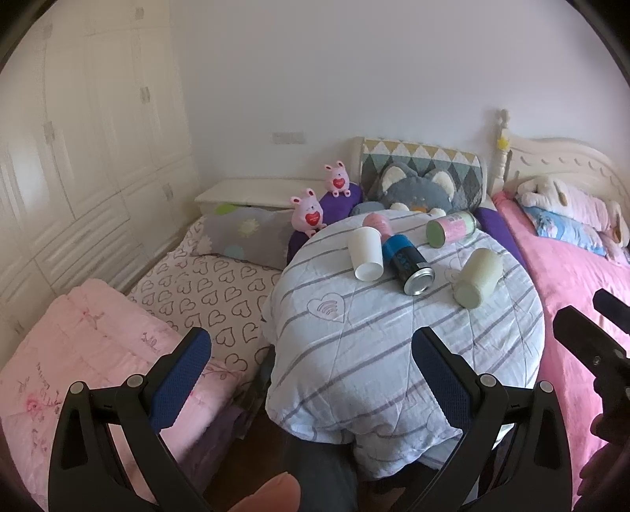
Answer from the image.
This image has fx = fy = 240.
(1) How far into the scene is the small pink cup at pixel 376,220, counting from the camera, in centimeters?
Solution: 49.9
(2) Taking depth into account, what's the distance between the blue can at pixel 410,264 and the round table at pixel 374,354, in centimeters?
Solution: 16.5
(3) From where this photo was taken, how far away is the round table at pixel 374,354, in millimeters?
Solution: 319
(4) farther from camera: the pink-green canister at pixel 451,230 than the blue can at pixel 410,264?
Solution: Yes
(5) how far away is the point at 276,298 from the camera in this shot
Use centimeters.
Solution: 46.1
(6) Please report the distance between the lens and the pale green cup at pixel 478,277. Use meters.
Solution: 0.336
